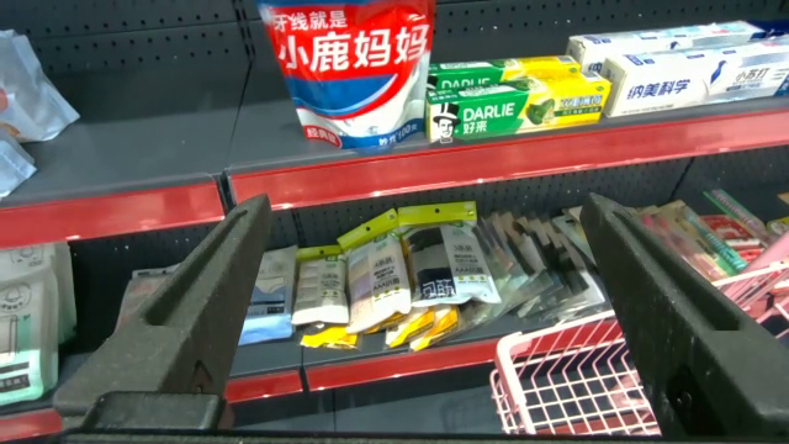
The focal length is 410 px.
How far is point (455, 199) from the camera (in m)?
0.87
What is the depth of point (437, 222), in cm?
80.0
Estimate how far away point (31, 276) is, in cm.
70.6
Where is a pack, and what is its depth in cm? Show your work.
Position in the image: (351, 45)
Edge pixels: (284, 74), (427, 74)
Size in pixels = 427 - 284 = 143 px
True size ≈ 13.1 cm
Distance from the camera = focal length * true size / size in pixels = 410 * 13.1 / 143 = 37.6 cm
